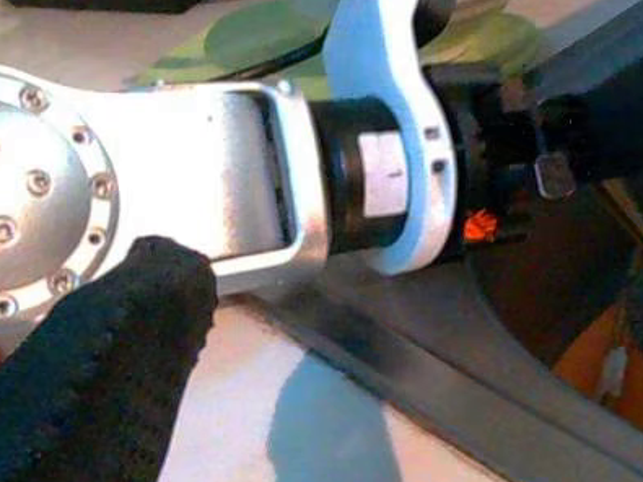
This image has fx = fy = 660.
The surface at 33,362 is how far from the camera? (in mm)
70 millimetres
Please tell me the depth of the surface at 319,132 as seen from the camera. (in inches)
6.9 inches
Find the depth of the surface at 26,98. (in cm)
14.4 centimetres
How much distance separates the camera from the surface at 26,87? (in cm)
14.3 centimetres
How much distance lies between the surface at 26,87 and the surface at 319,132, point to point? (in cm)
7.0 centimetres
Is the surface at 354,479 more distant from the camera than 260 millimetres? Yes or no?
no
